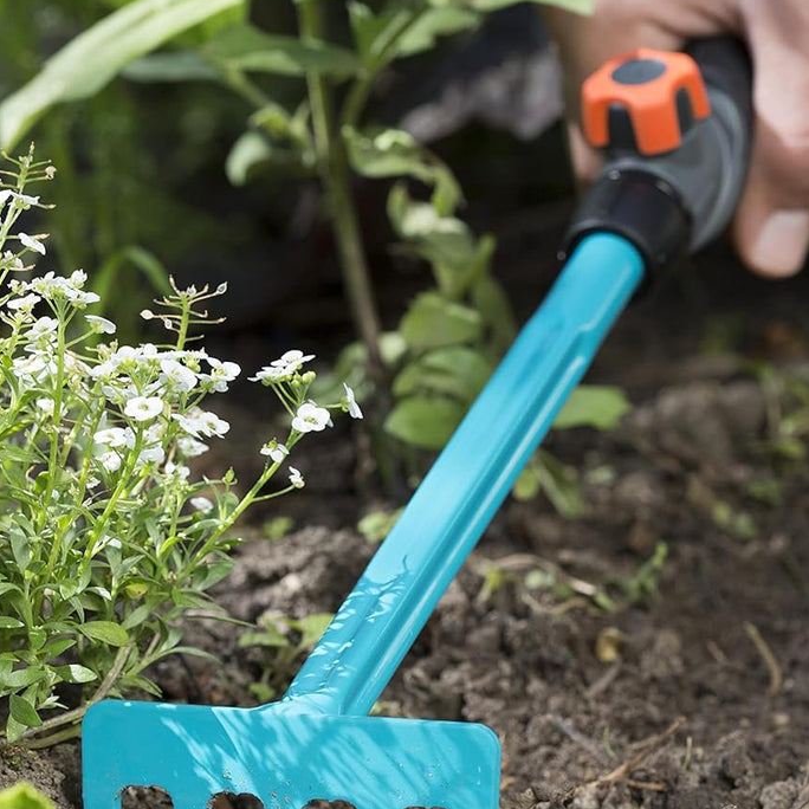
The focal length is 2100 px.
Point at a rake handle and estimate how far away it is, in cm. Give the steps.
Location: (557, 345)
Edge pixels: (324, 709), (739, 44)
Size in pixels = sqrt((739 - 324)^2 + (709 - 44)^2) = 784 px
Physical size ≈ 19.7 cm
Depth = focal length * physical size / size in pixels = 2100 * 19.7 / 784 = 52.8 cm
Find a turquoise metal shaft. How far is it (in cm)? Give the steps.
Location: (465, 484)
Edge pixels: (316, 710), (627, 241)
Size in pixels = sqrt((627 - 316)^2 + (710 - 241)^2) = 563 px
Physical size ≈ 12.9 cm
Depth = focal length * physical size / size in pixels = 2100 * 12.9 / 563 = 48.1 cm
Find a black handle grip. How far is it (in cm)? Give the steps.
Location: (690, 154)
Edge pixels: (649, 276), (712, 37)
Size in pixels = sqrt((712 - 649)^2 + (276 - 37)^2) = 247 px
Physical size ≈ 6.5 cm
Depth = focal length * physical size / size in pixels = 2100 * 6.5 / 247 = 55.3 cm
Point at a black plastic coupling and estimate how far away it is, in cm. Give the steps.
Location: (635, 217)
Edge pixels: (584, 193), (690, 239)
Size in pixels = sqrt((690 - 584)^2 + (239 - 193)^2) = 116 px
Physical size ≈ 3.0 cm
Depth = focal length * physical size / size in pixels = 2100 * 3.0 / 116 = 54.3 cm
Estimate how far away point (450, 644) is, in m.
0.547
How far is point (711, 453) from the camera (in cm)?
65.9
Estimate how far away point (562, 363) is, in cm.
51.3
